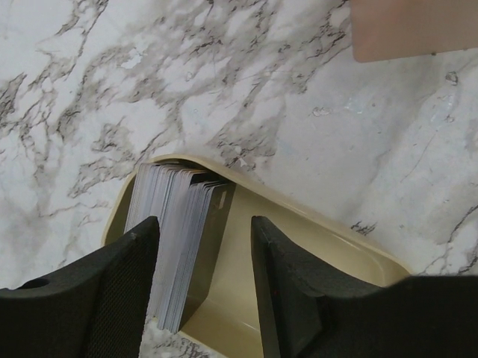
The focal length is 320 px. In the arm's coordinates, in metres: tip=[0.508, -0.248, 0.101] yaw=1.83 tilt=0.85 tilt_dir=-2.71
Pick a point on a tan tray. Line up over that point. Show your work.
Tan tray: at (222, 324)
Going straight down, the gripper lands at: (217, 214)
Gap right in the image ≈ -0.004 m
Gap up in the image ≈ -0.082 m
Image right, in the arm's axes = (cos(yaw), sin(yaw)) = (cos(1.83), sin(1.83)) = (-0.256, 0.967)
Image up, in the arm's axes = (-sin(yaw), cos(yaw)) = (-0.967, -0.256)
Move = gap right × image right + gap up × image up = -0.004 × (-0.256, 0.967) + (-0.082) × (-0.967, -0.256) = (0.080, 0.017) m
Goal = tip + move = (0.508, -0.248) + (0.080, 0.017) = (0.588, -0.231) m
Length of the move = √(0.080² + 0.017²) = 0.082 m
Lined up before moving (within 0.02 m)? 0.082 ≥ 0.02, so no
